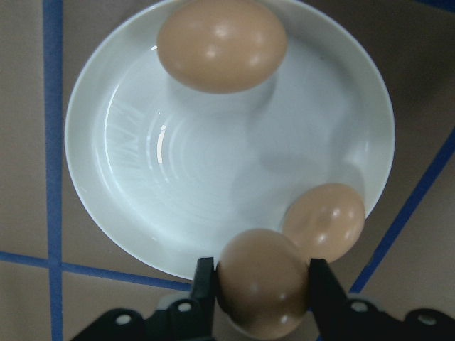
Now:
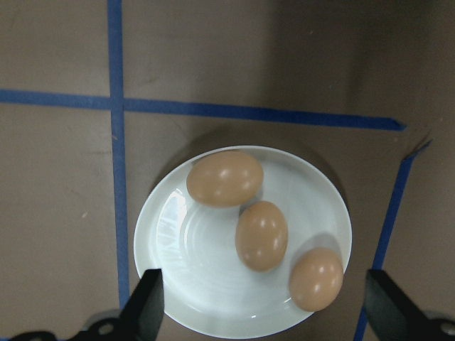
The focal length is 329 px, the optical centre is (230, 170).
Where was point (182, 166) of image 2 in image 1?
[154, 12]
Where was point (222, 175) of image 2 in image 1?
[218, 33]
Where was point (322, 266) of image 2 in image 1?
[337, 209]
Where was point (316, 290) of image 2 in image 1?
[321, 240]
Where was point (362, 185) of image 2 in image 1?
[419, 104]
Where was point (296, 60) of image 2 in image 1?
out of view
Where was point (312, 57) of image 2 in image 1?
out of view
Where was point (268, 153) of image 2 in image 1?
[299, 17]
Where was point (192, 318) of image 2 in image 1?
[146, 247]
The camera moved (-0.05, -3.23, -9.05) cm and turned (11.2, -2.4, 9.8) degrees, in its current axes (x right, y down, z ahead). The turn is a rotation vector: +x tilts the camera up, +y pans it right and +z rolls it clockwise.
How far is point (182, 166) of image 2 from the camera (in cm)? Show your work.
Same point in image 1: (154, 12)
Lens distortion: small
Without the rotation = (154, 12) rotated by (-11.2, 2.4, -9.8) degrees = (154, 99)
Parallax in y = 99 - 166 = -67 px
Pixels from centre = 99 - 170 = -71 px
Depth = (focal length · move down - pixels from centre · move ahead) / parallax = (329 · (-3.23) - (-71) · (-9.05)) / (-67) = (-1062.67 - 642.55) / (-67) = -1705.22 / (-67) = 25.5 cm
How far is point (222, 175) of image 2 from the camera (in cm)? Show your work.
Same point in image 1: (218, 33)
Lens distortion: small
Without the rotation = (218, 33) rotated by (-11.2, 2.4, -9.8) degrees = (216, 106)
Parallax in y = 106 - 175 = -69 px
Pixels from centre = 106 - 170 = -64 px
Depth = (focal length · move down - pixels from centre · move ahead) / parallax = (329 · (-3.23) - (-64) · (-9.05)) / (-69) = (-1062.67 - 579.2) / (-69) = -1641.87 / (-69) = 23.8 cm
